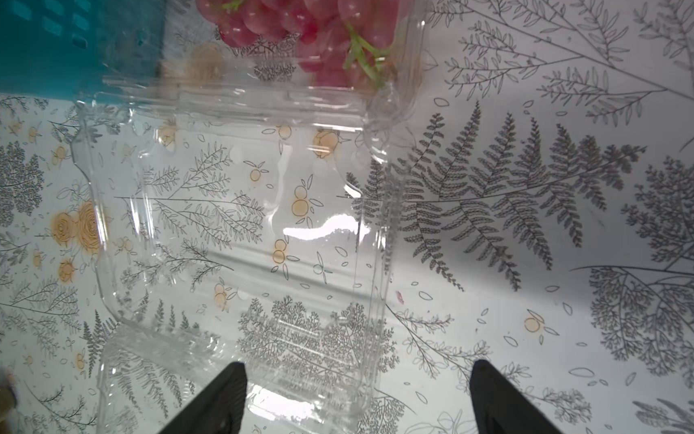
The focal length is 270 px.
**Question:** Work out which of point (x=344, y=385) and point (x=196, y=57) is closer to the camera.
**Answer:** point (x=344, y=385)

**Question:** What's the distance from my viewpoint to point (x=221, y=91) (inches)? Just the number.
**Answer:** 8

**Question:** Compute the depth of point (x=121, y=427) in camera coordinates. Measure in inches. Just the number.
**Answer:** 10

